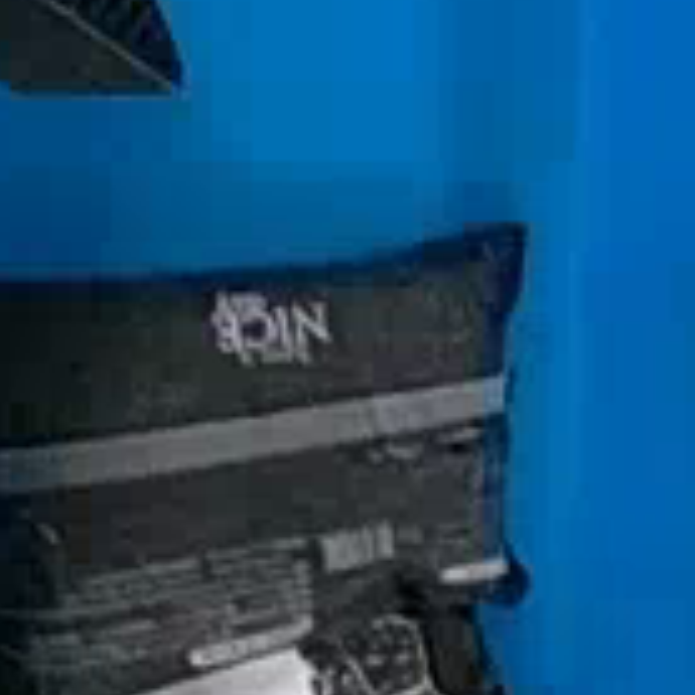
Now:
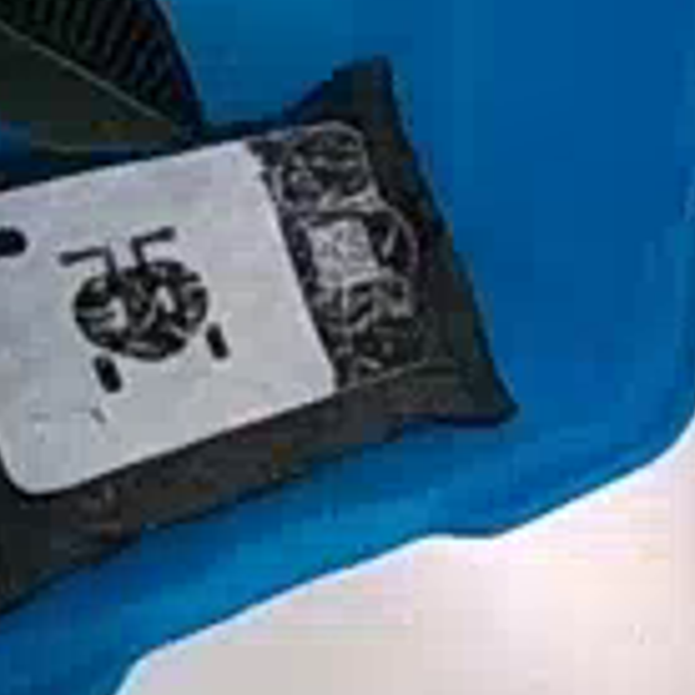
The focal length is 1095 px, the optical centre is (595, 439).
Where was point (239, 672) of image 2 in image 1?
out of view
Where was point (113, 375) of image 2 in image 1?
out of view
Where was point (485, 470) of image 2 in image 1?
out of view
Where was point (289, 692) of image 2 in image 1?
out of view
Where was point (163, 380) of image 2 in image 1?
out of view
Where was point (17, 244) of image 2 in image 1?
out of view
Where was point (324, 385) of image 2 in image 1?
out of view
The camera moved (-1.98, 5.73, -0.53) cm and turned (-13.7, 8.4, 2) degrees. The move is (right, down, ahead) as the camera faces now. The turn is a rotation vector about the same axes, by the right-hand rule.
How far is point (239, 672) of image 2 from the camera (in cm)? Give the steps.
Match in image 1: out of view, so can't triangulate
Depth by eye ~ 32.6 cm
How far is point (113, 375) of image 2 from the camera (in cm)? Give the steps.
Match in image 1: out of view, so can't triangulate
Depth by eye ~ 21.6 cm
